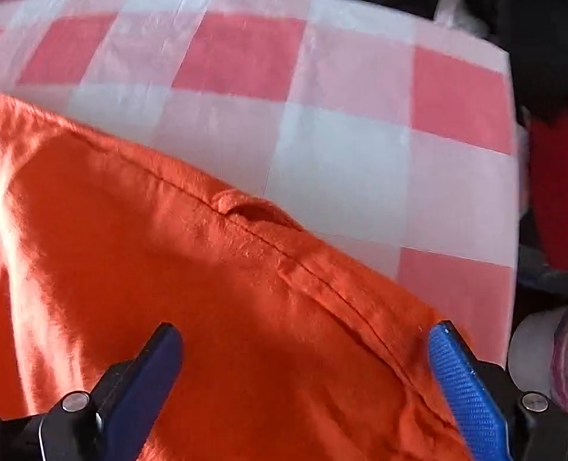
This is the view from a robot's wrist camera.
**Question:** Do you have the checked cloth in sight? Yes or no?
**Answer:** Yes.

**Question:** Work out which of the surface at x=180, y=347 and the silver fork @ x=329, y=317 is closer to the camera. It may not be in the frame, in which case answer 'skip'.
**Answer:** skip

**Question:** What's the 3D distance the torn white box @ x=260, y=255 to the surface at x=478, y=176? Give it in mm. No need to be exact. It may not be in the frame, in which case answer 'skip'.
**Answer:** skip

